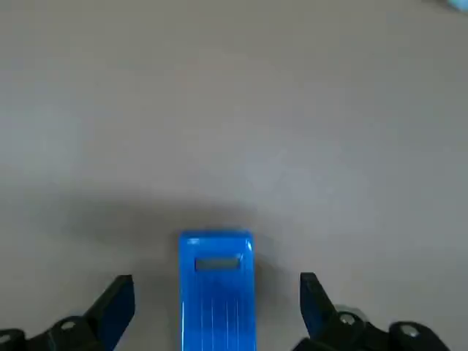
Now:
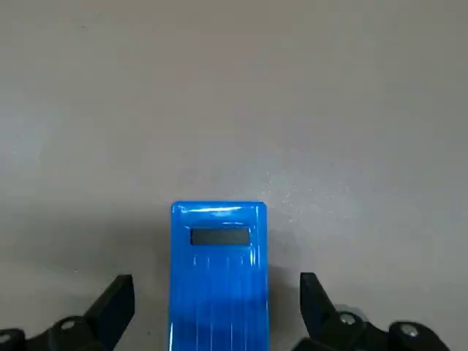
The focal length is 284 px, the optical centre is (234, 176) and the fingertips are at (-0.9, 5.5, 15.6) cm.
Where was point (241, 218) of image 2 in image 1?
[235, 250]
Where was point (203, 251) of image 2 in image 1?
[205, 274]
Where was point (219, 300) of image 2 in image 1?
[217, 310]
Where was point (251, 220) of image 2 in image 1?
[242, 250]
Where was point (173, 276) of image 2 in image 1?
[182, 294]
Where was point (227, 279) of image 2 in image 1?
[222, 294]
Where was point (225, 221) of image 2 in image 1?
[222, 252]
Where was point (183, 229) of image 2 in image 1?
[188, 258]
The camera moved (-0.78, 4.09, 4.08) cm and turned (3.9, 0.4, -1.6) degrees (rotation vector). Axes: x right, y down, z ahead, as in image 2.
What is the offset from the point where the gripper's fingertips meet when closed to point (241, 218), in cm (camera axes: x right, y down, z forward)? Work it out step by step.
In image 1: (235, 250)
Lens distortion: small
With the camera's turn undone = (235, 250) rotated by (-3.9, -0.4, 1.6) degrees = (231, 271)
Shift in y = 271 - 218 = 53 px
Pixels from centre = 271 - 176 = 95 px
Depth = (focal length * move down - pixels from centre * move ahead) / shift = (284 * 4.09 - 95 * 4.08) / 53 = (1161.56 - 387.6) / 53 = 773.96 / 53 = 14.6 cm
Right of the camera = (x - centre x) * depth / focal length = (241 - 234) * 14.6 / 284 = 0.4 cm
Down from the camera = (y - centre y) * depth / focal length = (218 - 176) * 14.6 / 284 = 2.2 cm
From the fingertips = (right, down, depth) - fingertips = (0.4, 2.2, 14.6) - (-0.9, 5.5, 15.6) = (1.3, -3.3, -1.0) cm
Would closing now pinch that exact spot? no
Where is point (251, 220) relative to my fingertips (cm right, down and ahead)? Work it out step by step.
In image 1: (242, 250)
Lens distortion: small
With the camera's turn undone = (242, 250) rotated by (-3.9, -0.4, 1.6) degrees = (238, 271)
Shift in y = 271 - 220 = 51 px
Pixels from centre = 271 - 176 = 95 px
Depth = (focal length * move down - pixels from centre * move ahead) / shift = (284 * 4.09 - 95 * 4.08) / 51 = (1161.56 - 387.6) / 51 = 773.96 / 51 = 15.2 cm
Right of the camera = (x - centre x) * depth / focal length = (251 - 234) * 15.2 / 284 = 0.9 cm
Down from the camera = (y - centre y) * depth / focal length = (220 - 176) * 15.2 / 284 = 2.4 cm
From the fingertips = (right, down, depth) - fingertips = (0.9, 2.4, 15.2) - (-0.9, 5.5, 15.6) = (1.8, -3.1, -0.4) cm
Would closing now pinch that exact spot? no
